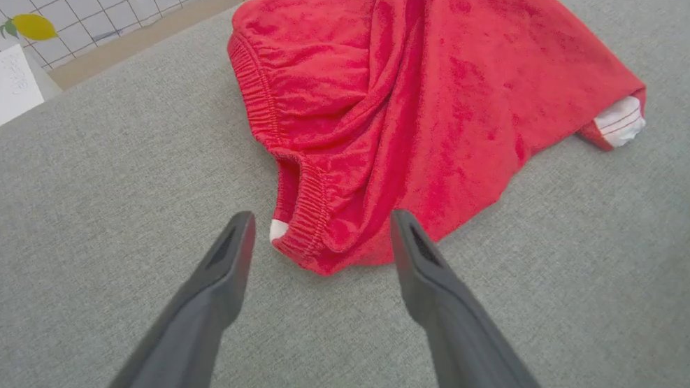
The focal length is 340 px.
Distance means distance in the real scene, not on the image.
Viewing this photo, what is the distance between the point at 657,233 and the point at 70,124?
0.411 meters

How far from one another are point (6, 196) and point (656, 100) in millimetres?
473

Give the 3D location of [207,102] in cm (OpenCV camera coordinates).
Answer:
(-10.2, -6.8, 24.5)

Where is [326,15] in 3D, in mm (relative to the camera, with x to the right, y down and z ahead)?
(-13, -129, 245)

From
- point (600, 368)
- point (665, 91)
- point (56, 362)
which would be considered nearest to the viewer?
point (56, 362)

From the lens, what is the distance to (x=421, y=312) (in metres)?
0.085

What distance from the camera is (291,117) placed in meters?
0.207

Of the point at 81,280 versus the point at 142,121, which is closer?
the point at 81,280

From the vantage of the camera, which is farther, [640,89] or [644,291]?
[640,89]

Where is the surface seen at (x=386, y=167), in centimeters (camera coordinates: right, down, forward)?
(2.3, -1.5, 19.6)

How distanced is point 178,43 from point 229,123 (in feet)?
0.376

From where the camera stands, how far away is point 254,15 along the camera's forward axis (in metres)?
0.221

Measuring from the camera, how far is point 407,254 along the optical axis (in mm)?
91

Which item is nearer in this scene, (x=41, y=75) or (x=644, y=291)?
(x=644, y=291)

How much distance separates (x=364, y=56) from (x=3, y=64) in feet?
2.319

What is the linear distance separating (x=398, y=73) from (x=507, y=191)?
0.334 feet

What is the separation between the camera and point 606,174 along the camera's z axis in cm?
23.7

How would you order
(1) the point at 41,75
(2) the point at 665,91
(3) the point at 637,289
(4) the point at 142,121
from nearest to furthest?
1. (3) the point at 637,289
2. (4) the point at 142,121
3. (2) the point at 665,91
4. (1) the point at 41,75

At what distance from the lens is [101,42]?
2.177 ft

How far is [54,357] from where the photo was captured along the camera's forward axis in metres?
0.161

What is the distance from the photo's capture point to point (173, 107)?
0.243 meters

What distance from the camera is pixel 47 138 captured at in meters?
0.230

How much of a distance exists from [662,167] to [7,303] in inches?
16.64
